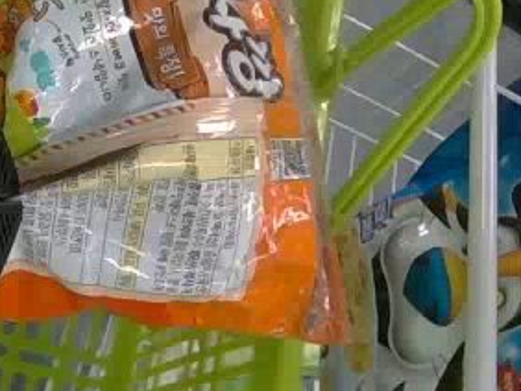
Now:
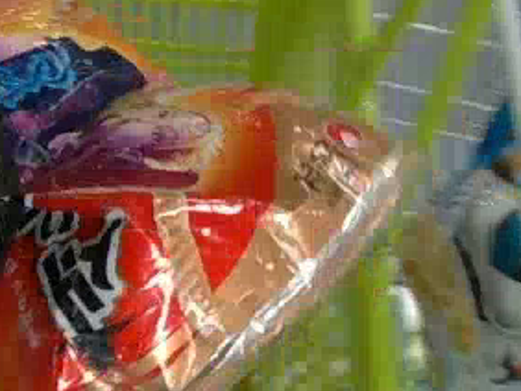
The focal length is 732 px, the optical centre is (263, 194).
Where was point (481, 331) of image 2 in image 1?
[378, 354]
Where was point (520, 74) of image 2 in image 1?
[486, 130]
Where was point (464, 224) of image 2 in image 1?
[387, 247]
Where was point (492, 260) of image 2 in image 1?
[405, 291]
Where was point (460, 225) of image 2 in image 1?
[383, 248]
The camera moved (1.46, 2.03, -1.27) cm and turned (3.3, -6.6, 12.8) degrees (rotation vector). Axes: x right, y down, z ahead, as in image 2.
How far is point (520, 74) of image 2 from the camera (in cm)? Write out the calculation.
Same point in image 1: (486, 130)
Lens distortion: small
With the camera's turn undone = (486, 130) rotated by (-3.3, 6.6, -12.8) degrees = (564, 111)
Shift in x = 564 − 520 = 44 px
Pixels from centre = 564 − 263 = 301 px
Depth = (focal length × move right − pixels from centre × move ahead) / shift = (732 × 1.46 − 301 × (-1.27)) / 44 = (1068.72 − (-382.27)) / 44 = 1450.99 / 44 = 33.0 cm
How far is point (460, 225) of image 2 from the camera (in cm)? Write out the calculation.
Same point in image 1: (383, 248)
Lens distortion: small
With the camera's turn undone = (383, 248) rotated by (-3.3, 6.6, -12.8) degrees = (486, 254)
Shift in y = 254 − 225 = 29 px
Pixels from centre = 254 − 194 = 60 px
Depth = (focal length × move down − pixels from centre × move ahead) / shift = (732 × 2.03 − 60 × (-1.27)) / 29 = (1485.96 − (-76.2)) / 29 = 1562.16 / 29 = 53.9 cm
